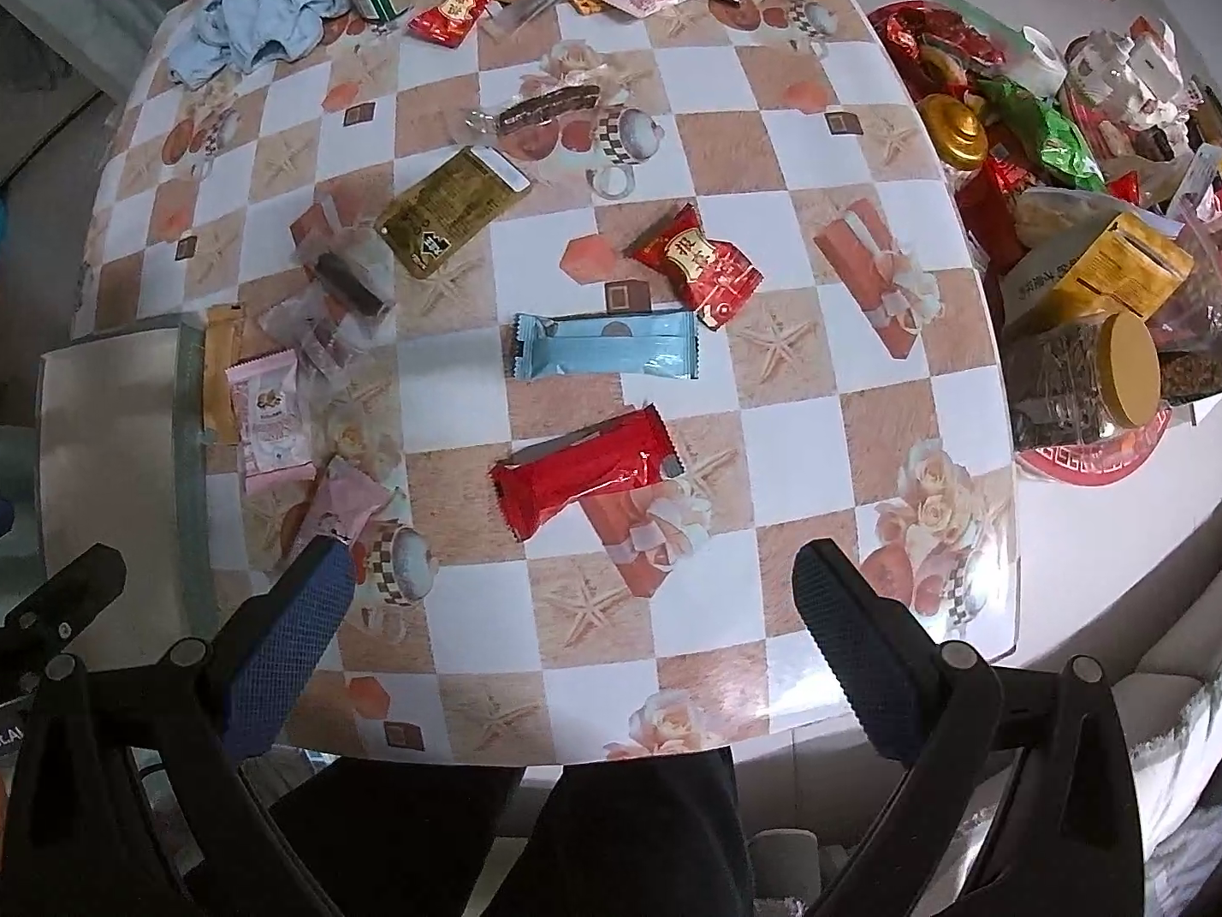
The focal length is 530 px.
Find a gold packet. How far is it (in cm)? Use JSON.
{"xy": [477, 184], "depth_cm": 31.9}
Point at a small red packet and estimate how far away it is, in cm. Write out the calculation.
Pixel: (715, 276)
Edge pixels: (661, 229), (740, 307)
Apparent size = sqrt((740 - 661)^2 + (307 - 229)^2) = 111 px
Real size ≈ 6.4 cm
Depth = focal length * real size / apparent size = 530 * 6.4 / 111 = 30.6 cm
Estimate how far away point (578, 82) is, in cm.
33.0
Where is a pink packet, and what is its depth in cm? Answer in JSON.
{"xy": [273, 419], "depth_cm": 28.7}
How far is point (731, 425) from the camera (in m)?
0.288
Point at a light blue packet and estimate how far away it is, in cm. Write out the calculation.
Pixel: (601, 342)
Edge pixels: (516, 346), (696, 344)
Apparent size = sqrt((696 - 516)^2 + (346 - 344)^2) = 180 px
Real size ≈ 10.1 cm
Depth = focal length * real size / apparent size = 530 * 10.1 / 180 = 29.7 cm
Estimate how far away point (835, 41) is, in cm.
31.6
